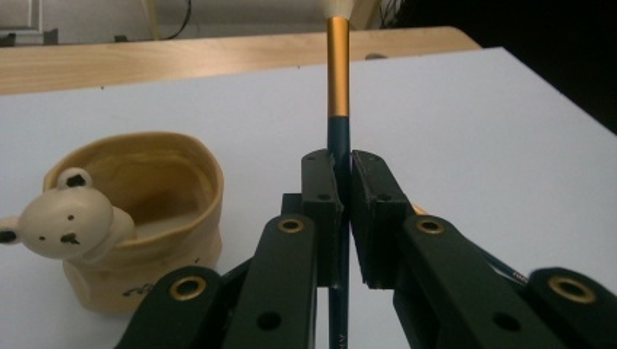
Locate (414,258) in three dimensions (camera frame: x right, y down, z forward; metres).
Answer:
(0.023, 0.018, 0.068)

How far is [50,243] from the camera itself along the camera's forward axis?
106mm

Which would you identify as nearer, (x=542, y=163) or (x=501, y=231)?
(x=501, y=231)

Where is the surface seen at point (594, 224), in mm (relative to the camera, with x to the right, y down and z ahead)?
(292, 51, 320)

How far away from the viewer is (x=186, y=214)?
21.6 cm

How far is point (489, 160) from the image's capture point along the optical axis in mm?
344

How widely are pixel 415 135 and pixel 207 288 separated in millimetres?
318

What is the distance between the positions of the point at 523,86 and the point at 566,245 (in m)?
0.275

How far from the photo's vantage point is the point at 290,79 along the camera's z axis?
0.352 m

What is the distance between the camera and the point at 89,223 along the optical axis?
111 millimetres

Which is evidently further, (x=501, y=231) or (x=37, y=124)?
(x=501, y=231)

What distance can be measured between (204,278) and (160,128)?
0.788 feet

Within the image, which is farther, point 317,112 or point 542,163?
point 542,163

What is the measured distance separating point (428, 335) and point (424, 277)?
0.041ft

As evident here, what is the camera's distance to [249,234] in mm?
228

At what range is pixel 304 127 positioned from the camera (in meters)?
0.310

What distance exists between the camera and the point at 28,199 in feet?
0.679

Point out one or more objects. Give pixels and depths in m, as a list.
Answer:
- thin brush [336,71]: 0.096 m
